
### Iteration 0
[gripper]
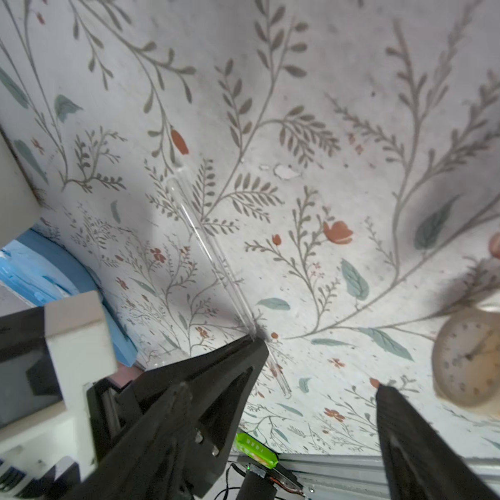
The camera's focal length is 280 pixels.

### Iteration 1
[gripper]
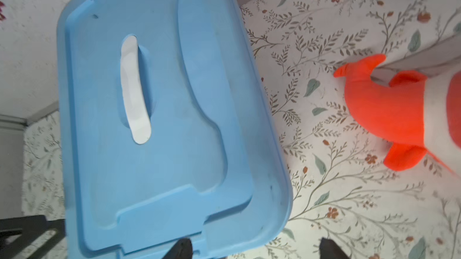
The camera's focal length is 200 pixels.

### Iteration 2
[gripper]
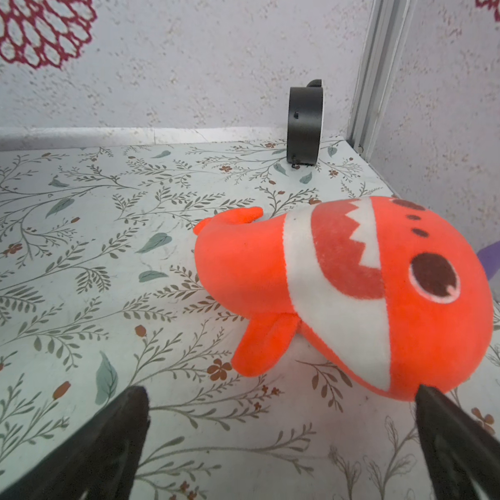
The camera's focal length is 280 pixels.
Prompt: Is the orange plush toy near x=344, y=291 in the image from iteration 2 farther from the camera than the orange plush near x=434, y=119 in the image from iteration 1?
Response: No

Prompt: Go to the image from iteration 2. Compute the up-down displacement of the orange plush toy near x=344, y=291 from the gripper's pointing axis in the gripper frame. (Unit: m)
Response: 0.006 up

